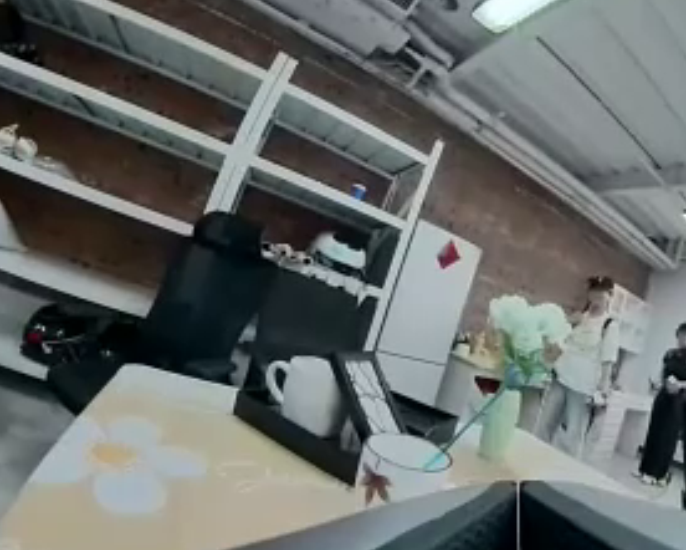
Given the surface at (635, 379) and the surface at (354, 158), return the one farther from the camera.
the surface at (635, 379)
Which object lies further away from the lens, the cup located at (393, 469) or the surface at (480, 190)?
the surface at (480, 190)
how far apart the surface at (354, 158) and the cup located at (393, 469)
8.4 ft
